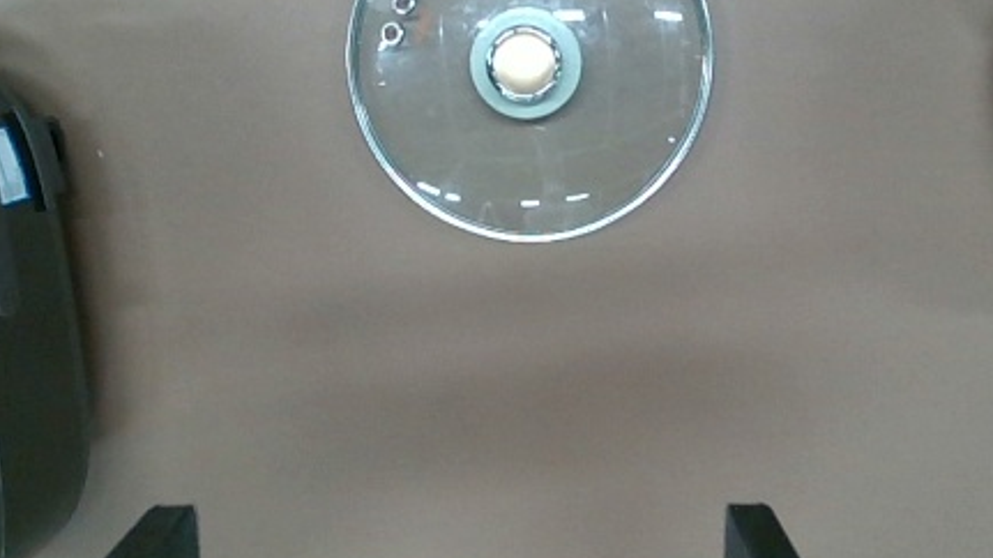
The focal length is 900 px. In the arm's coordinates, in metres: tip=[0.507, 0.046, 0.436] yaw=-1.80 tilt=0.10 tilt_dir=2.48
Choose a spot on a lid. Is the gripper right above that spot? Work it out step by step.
Lid: at (531, 49)
Where the gripper would land: (531, 165)
Offset right in the picture ~ 0.002 m
Offset up in the picture ~ 0.078 m
Picture right, in the arm's axes = (cos(yaw), sin(yaw)) = (cos(-1.80), sin(-1.80)) = (-0.227, -0.974)
Picture up, in the arm's axes = (-sin(yaw), cos(yaw)) = (0.974, -0.227)
Move = offset right * picture right + offset up * picture up = 0.002 * (-0.227, -0.974) + 0.078 * (0.974, -0.227) = (0.076, -0.020) m
Goal = tip + move = (0.507, 0.046) + (0.076, -0.020) = (0.583, 0.026) m
Distance to move = sqrt(0.076**2 + (-0.020)**2) = 0.079 m
Lined up (within 0.02 m)? 0.079 >= 0.02, so no
